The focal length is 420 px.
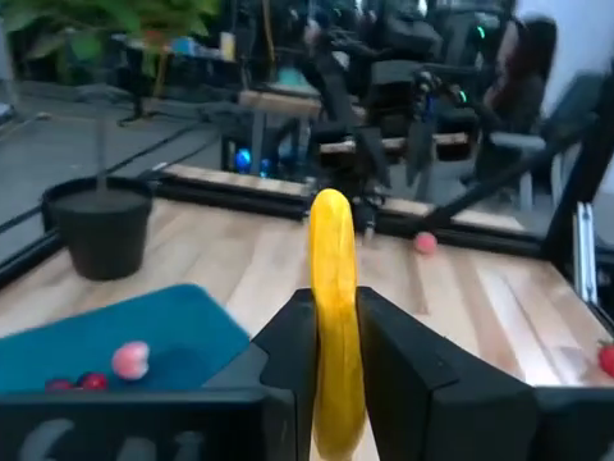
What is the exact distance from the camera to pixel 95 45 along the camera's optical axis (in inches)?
14.39

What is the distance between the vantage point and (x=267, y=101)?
205.3cm

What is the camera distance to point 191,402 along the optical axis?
0.113 ft

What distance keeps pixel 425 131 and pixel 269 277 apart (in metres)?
0.272

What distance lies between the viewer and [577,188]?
67.7 centimetres

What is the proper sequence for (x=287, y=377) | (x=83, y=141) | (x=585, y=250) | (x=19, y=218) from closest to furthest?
1. (x=287, y=377)
2. (x=585, y=250)
3. (x=19, y=218)
4. (x=83, y=141)

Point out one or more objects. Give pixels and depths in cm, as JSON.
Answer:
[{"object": "tupperware", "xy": [33, 352], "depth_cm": 31.5}]

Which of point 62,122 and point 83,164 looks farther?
point 62,122

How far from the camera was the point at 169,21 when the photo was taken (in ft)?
1.308

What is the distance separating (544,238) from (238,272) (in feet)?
1.776

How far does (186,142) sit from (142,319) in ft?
13.014

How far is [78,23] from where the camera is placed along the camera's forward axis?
361mm

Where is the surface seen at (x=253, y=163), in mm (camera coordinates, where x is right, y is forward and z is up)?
(-277, 2144, 347)

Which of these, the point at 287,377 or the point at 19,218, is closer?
the point at 287,377

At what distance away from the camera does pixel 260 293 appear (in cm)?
52.7

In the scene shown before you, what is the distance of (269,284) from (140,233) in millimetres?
176

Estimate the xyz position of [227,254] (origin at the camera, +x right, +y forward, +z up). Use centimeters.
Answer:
(-11.8, 60.4, -3.5)

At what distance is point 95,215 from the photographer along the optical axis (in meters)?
0.447
